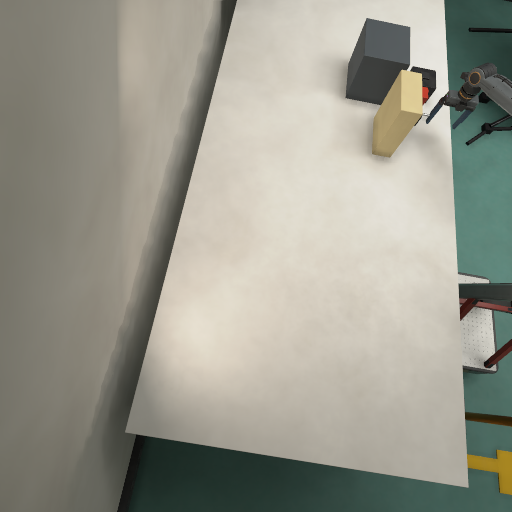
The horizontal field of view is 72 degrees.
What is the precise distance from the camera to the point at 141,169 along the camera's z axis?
1182mm

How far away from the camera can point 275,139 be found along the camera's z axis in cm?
166.0

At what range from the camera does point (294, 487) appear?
6.304 ft

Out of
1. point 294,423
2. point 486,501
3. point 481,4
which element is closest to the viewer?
point 294,423

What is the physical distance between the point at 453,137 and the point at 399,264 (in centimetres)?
197.2

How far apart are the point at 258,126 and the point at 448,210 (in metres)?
0.958

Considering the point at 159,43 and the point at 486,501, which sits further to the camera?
the point at 486,501

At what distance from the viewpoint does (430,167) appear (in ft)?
5.548

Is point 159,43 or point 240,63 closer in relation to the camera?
point 159,43

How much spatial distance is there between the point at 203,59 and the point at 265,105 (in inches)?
17.65

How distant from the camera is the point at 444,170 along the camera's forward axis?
5.554 feet

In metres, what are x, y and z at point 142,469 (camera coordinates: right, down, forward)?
(-0.603, 1.134, 1.882)

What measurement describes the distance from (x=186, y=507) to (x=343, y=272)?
148.5 cm

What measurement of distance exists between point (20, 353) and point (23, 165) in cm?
35.4

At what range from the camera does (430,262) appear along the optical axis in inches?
59.74

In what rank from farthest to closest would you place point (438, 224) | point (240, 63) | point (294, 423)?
point (240, 63), point (438, 224), point (294, 423)

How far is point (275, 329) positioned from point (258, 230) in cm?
41.6

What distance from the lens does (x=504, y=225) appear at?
2.634 meters

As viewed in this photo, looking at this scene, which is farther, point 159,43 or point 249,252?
point 249,252

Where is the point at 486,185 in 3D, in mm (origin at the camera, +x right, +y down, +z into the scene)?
(1785, -546, 2744)

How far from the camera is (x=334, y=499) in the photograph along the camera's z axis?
1.920 m

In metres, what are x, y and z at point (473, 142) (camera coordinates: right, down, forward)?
(1.768, -0.922, 2.880)

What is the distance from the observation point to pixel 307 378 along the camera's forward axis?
1.305 metres
